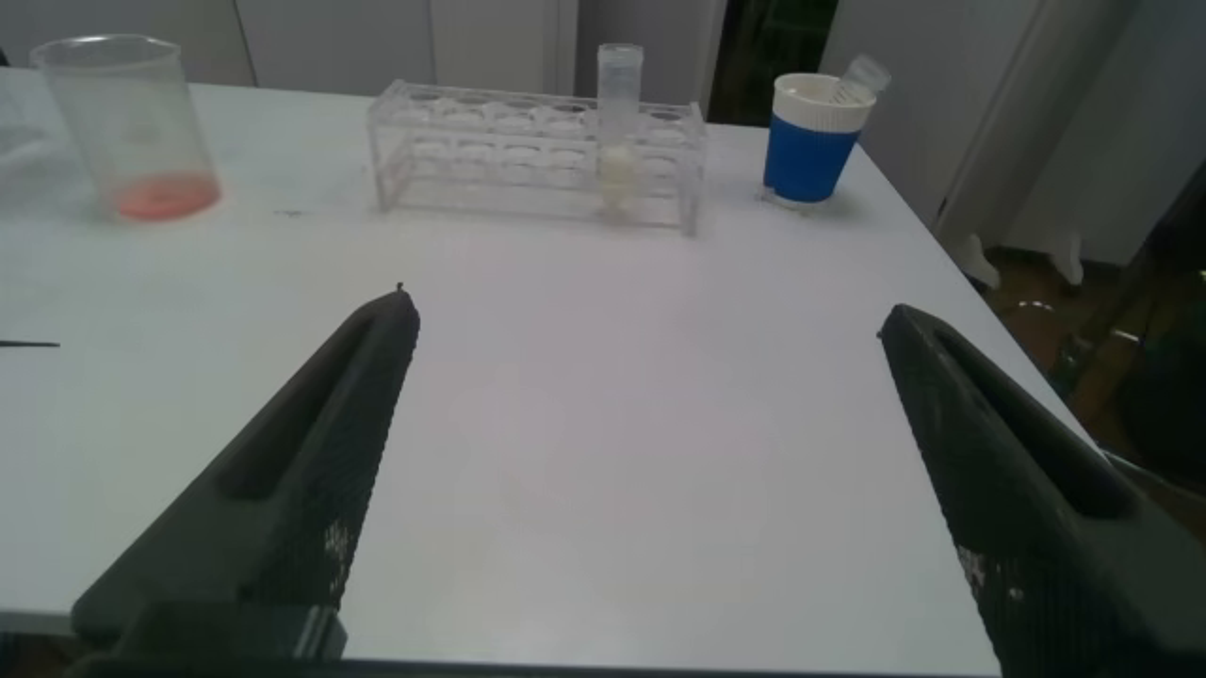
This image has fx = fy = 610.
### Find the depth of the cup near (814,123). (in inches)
About 17.9 inches.

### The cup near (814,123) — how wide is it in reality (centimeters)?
About 6.3 centimeters.

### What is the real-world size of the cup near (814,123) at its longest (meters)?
About 0.102 meters.

